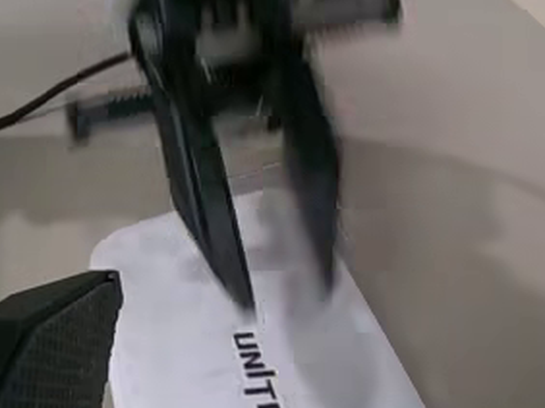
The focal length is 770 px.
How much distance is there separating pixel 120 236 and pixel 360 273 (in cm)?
10.2

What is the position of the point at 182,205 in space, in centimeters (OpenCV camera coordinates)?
(-2.5, 0.1, 22.0)

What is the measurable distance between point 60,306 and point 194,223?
131 mm

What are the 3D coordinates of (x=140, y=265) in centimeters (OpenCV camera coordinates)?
(-5.2, 2.5, 30.2)

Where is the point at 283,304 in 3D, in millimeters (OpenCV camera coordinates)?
(4, 37, 275)

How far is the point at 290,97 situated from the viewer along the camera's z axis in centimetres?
22.3

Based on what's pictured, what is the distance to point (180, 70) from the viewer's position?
21.3 cm

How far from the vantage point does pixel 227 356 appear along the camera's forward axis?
0.847 feet

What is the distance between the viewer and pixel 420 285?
27.9 centimetres

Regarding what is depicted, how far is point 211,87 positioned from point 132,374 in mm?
103

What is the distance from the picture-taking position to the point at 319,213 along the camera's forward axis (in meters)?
0.22

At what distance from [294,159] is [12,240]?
0.16m

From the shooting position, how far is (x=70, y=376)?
8.4cm

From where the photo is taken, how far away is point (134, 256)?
1.006 ft

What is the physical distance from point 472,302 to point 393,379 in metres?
0.05

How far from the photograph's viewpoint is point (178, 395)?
0.813 feet

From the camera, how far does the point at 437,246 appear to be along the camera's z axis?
296 mm

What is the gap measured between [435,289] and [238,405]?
0.281ft
